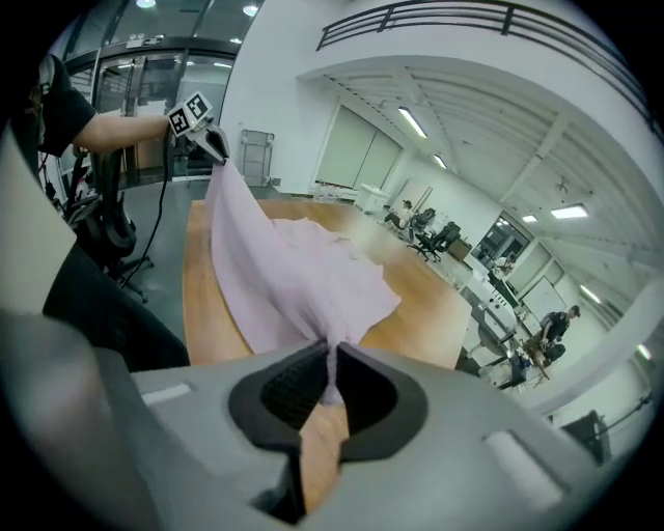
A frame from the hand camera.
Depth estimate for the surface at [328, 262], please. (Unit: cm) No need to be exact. 48cm from the camera.
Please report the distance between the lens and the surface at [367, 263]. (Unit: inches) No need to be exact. The camera is 22in from the surface at [367, 263].
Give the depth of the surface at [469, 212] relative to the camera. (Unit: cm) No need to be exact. About 451cm from the camera.
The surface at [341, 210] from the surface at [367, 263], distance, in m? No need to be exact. Looks like 0.54m.
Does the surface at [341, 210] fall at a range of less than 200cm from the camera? yes
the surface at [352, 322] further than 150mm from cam yes
